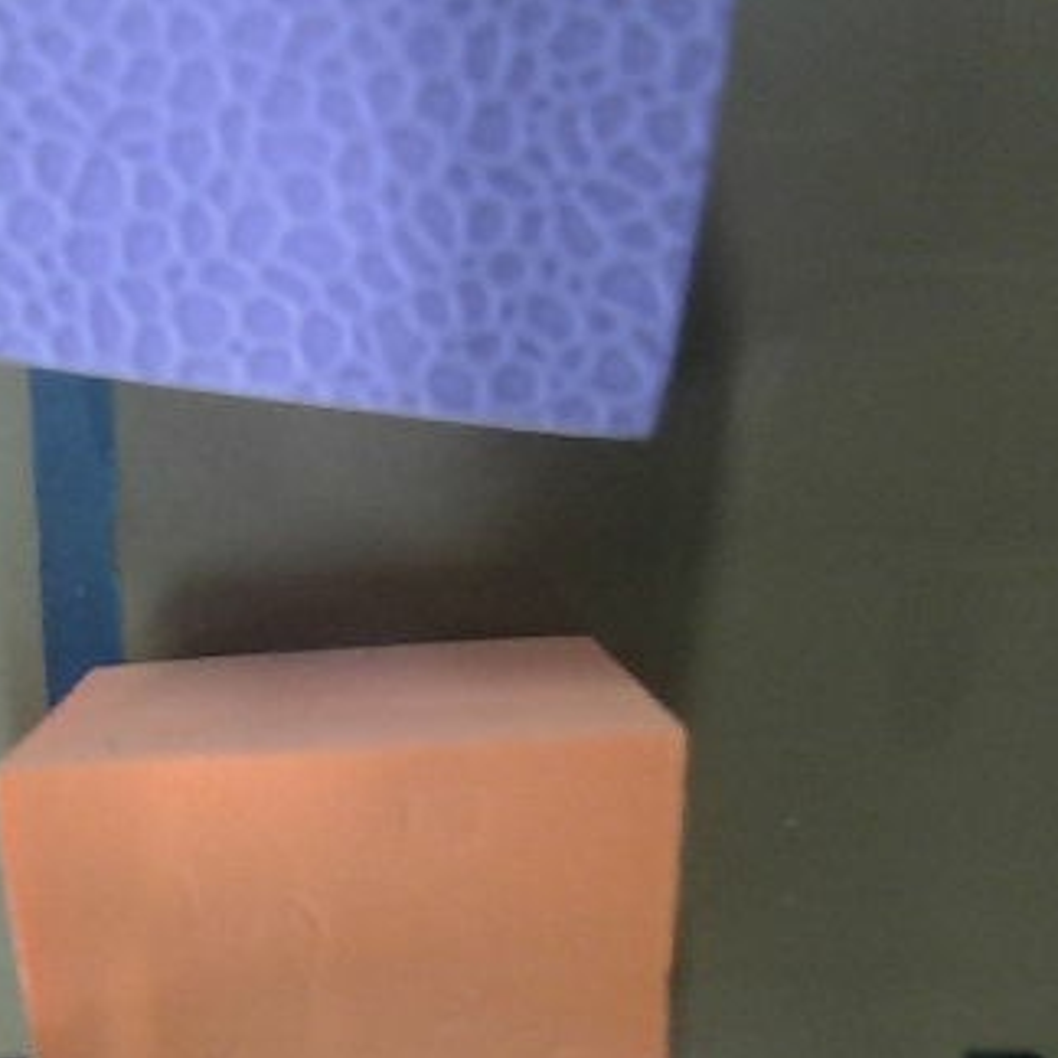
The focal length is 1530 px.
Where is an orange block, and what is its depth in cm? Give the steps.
Position in the image: (344, 899)
Edge pixels: (30, 1017), (662, 980)
Size in the image = √((662 - 30)² + (1017 - 980)²) = 633 px
Actual size ≈ 5.7 cm
Depth = focal length × actual size / size in the image = 1530 × 5.7 / 633 = 13.8 cm
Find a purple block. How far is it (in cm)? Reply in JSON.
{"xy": [337, 174], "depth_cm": 12.1}
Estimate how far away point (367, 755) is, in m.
0.132
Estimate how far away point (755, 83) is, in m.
0.179
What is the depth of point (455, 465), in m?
0.189
